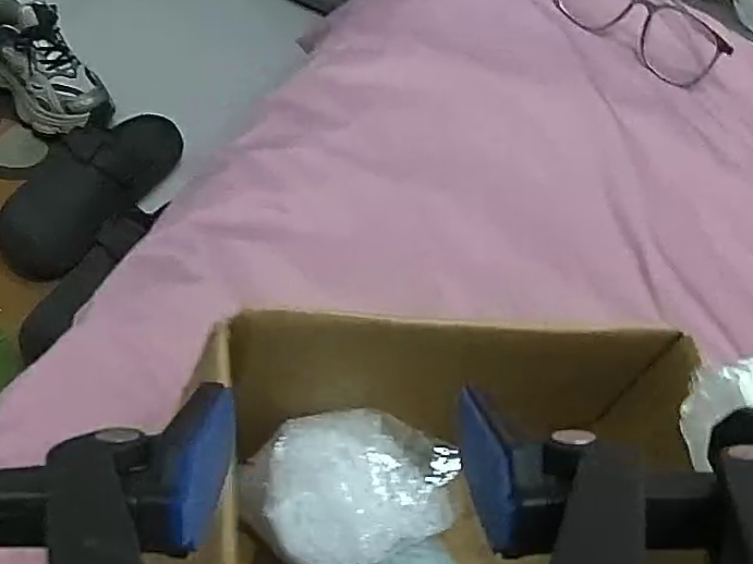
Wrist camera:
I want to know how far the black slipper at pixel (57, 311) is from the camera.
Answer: 80.4 cm.
